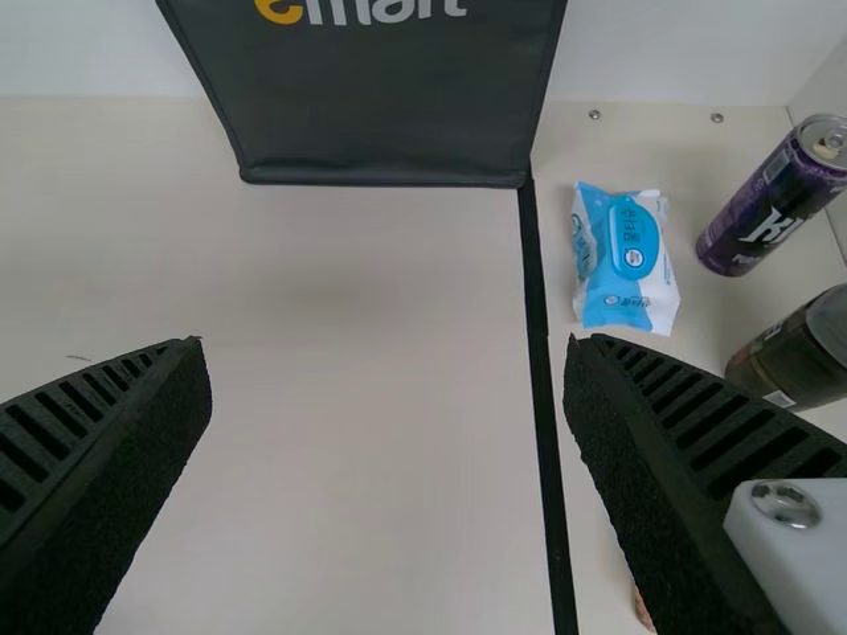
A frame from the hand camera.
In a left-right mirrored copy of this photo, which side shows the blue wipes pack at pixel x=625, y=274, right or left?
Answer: left
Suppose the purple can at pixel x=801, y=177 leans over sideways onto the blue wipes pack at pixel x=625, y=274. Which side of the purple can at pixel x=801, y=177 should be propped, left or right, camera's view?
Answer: left
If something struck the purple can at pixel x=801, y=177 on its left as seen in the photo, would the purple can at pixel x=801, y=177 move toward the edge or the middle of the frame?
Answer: the edge
